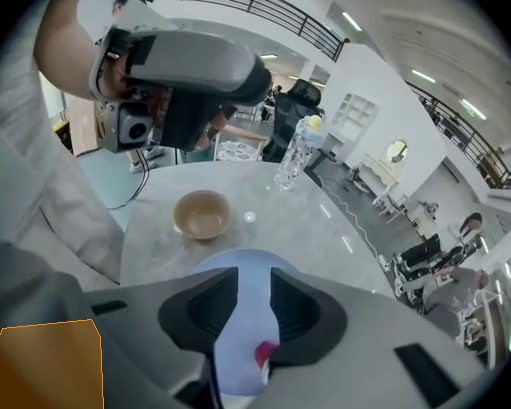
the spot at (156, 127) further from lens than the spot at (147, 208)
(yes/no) no
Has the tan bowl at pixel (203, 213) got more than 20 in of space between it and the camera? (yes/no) no
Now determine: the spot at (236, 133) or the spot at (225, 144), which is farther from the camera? spot at (225, 144)
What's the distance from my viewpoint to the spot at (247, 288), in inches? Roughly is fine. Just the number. 9
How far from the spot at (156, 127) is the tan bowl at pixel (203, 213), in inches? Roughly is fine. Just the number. 8
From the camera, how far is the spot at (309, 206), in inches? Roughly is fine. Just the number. 17
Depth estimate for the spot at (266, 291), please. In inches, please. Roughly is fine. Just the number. 9
